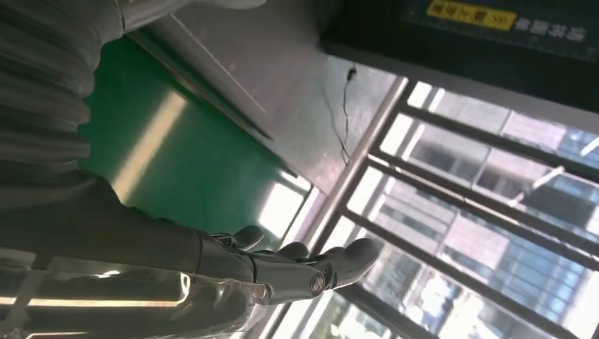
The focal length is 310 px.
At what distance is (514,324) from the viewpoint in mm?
2489

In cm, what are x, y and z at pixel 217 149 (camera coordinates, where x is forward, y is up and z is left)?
(42.0, 3.3, 11.2)

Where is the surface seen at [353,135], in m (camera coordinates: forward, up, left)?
(0.791, 0.097, -0.143)

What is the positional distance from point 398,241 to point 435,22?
2954 mm

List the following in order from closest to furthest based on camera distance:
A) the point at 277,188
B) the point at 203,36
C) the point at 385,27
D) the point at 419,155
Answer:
the point at 203,36, the point at 385,27, the point at 277,188, the point at 419,155

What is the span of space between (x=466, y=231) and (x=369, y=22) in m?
2.997

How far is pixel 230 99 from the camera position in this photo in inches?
14.26

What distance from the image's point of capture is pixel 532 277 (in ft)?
8.404

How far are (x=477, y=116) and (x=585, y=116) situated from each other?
11.171 ft

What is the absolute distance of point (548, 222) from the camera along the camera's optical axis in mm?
2664

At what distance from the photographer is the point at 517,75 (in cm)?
31.1

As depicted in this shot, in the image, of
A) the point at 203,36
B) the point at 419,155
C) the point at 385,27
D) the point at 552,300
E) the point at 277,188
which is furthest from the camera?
the point at 419,155

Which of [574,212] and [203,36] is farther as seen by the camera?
[574,212]

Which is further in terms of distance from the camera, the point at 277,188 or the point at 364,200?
the point at 364,200

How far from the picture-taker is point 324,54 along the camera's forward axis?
0.458 metres

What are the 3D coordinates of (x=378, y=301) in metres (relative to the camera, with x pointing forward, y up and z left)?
(2.938, -1.243, -0.773)

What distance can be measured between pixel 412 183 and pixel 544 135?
1.316 meters

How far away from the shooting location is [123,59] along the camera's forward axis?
0.265 metres

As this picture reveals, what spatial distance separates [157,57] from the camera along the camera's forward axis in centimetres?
28.6

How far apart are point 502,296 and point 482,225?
0.627 m

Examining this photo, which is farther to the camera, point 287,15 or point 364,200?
point 364,200

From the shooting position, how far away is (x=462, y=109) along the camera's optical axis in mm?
3312

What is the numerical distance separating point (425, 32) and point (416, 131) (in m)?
3.297
